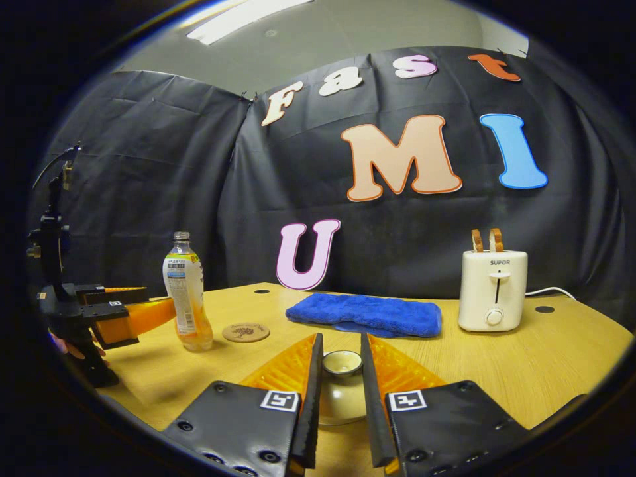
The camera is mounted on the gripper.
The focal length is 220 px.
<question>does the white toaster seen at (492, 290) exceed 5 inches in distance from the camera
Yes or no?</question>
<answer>yes</answer>
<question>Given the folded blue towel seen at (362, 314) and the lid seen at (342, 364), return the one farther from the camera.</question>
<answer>the folded blue towel</answer>
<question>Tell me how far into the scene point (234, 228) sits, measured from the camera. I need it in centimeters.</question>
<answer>~116 centimeters</answer>
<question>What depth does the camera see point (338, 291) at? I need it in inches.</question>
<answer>~32 inches</answer>
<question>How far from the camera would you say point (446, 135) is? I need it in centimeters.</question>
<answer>~52 centimeters</answer>
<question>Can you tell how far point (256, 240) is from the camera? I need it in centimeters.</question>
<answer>~105 centimeters</answer>
